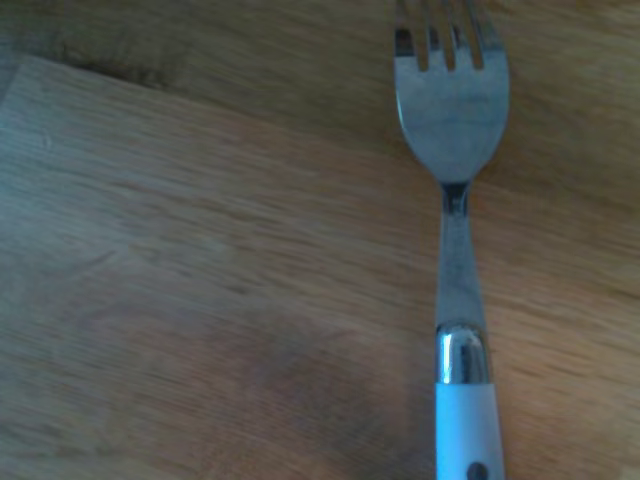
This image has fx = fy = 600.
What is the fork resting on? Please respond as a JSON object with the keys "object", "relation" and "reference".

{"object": "fork", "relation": "on", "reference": "wooden surface"}

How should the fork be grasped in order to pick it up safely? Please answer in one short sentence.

It should be grasped by its handle, keeping clear of the tines.

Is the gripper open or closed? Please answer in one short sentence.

This cannot be determined, as no part of the gripper is visible in the photo.

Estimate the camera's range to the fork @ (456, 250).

0.160 meters

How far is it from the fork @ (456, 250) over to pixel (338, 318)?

0.036 meters

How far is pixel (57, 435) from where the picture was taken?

0.163 meters

